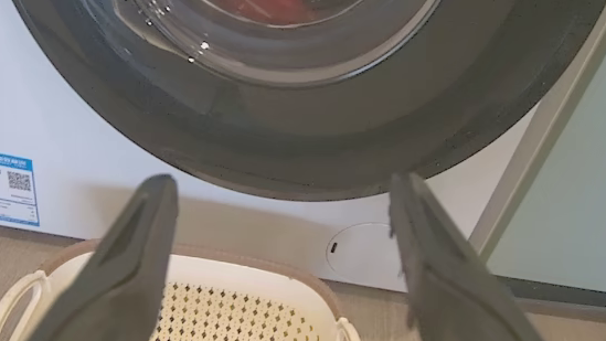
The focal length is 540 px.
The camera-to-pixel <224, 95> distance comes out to 53.1 centimeters.
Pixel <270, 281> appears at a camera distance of 57.9 centimeters.
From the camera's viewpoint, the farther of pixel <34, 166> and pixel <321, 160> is pixel <34, 166>.
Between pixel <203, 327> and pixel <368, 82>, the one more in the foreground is pixel <368, 82>.
